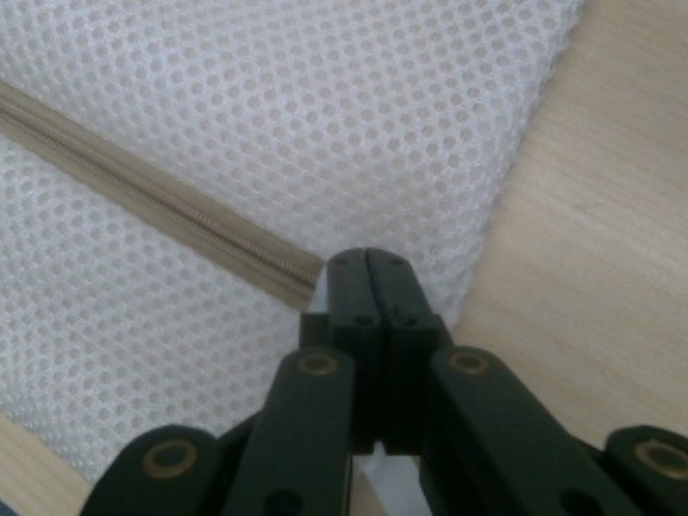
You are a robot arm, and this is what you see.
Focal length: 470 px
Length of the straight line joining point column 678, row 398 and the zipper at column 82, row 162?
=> Straight line: 17.7 centimetres.
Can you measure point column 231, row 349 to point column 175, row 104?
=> They're about 7.1 centimetres apart.
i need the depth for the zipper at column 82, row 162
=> I'd estimate 14.0 centimetres.
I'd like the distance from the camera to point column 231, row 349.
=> Approximately 12.3 centimetres.
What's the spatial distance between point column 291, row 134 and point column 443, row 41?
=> Just about 4.9 centimetres.
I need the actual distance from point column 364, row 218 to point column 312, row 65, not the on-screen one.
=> It's about 4.8 centimetres.
